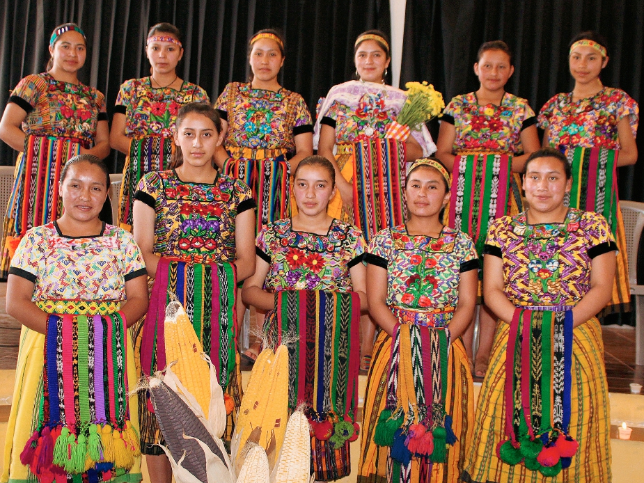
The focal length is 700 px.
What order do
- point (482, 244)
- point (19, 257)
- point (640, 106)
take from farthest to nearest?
point (640, 106) > point (482, 244) > point (19, 257)

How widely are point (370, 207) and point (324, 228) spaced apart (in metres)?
0.71

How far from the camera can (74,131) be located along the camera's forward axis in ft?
11.2

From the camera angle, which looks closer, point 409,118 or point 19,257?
point 19,257

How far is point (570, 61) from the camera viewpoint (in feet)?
11.3

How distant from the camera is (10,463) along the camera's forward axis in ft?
7.41

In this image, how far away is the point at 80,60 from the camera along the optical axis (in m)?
3.47

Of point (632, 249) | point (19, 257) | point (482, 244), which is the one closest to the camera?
point (19, 257)

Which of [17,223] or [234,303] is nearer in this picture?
[234,303]

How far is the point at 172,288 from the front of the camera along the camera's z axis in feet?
7.91

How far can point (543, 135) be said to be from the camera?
3715 mm

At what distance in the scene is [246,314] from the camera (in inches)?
152

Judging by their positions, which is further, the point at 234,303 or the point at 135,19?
the point at 135,19

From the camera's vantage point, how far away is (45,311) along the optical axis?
2.25 meters

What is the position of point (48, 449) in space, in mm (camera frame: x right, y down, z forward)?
(-843, 643, 2139)

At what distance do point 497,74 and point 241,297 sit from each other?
1699mm

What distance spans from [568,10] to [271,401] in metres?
4.95

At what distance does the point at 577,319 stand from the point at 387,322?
2.13 ft

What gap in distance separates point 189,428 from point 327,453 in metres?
1.76

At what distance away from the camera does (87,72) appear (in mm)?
5971

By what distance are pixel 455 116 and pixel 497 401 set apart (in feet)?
5.03

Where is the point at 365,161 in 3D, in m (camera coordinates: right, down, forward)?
(0.20, -0.37, 3.26)

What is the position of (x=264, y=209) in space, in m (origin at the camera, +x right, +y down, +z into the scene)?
(-0.27, -0.15, 3.23)
